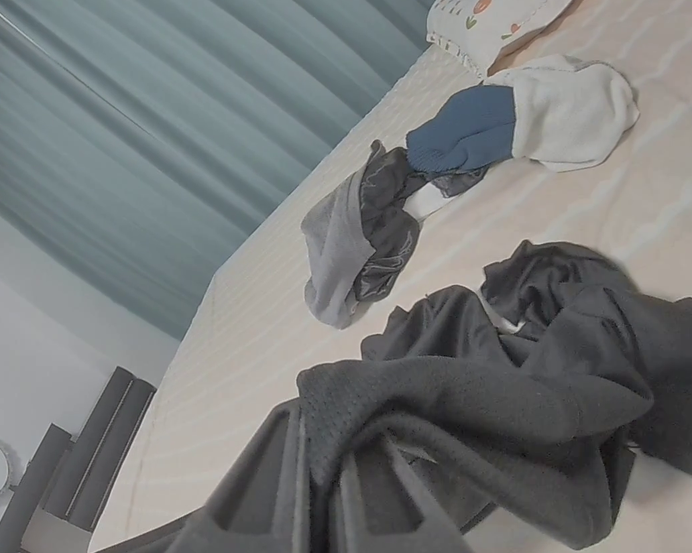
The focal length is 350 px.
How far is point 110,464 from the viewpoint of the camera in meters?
1.993

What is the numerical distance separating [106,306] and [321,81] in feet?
8.111

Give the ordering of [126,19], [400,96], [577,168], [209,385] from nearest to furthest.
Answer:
1. [577,168]
2. [209,385]
3. [400,96]
4. [126,19]

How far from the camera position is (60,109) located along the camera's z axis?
1.442 m

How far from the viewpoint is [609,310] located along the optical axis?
183 mm

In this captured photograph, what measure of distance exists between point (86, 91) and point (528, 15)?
2031 millimetres

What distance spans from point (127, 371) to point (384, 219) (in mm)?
2741

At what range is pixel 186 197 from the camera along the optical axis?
1826 mm

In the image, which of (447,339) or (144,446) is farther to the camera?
(144,446)

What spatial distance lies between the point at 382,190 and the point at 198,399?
2.349ft

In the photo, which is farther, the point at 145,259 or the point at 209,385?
the point at 145,259

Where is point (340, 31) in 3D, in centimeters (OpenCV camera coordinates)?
(-0.1, -102.3, 123.6)

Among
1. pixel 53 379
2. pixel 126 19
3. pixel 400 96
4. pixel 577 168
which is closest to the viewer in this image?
pixel 577 168

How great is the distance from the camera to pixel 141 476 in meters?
0.840

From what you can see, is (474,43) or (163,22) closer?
(474,43)

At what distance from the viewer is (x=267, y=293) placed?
903 mm

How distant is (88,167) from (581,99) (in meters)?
2.363

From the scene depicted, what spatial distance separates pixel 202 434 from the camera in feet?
2.301

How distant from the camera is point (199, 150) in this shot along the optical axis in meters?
1.626

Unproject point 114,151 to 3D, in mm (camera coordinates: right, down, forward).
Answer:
(-1331, -685, 1637)

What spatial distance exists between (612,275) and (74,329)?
120.62 inches

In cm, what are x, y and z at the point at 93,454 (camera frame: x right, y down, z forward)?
(-169.7, 131.4, 194.0)

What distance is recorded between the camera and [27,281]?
205.0cm
